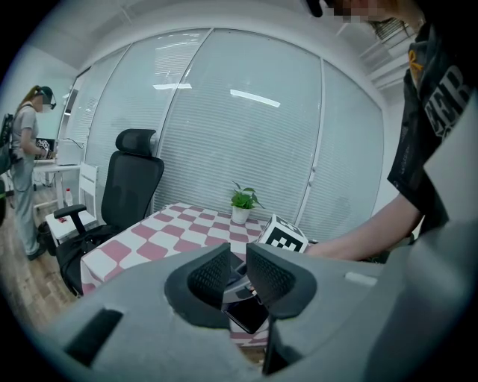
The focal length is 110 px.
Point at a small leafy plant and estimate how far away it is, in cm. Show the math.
Location: (244, 198)
Endpoints: (247, 209), (249, 187)
Size in pixels = √((249 - 247)² + (209 - 187)²) = 22 px
Real size ≈ 12.6 cm
Depth = focal length · real size / size in pixels = 110 · 12.6 / 22 = 63.0 cm
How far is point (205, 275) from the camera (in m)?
0.068
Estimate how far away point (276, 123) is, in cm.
68.0
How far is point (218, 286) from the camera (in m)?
0.082
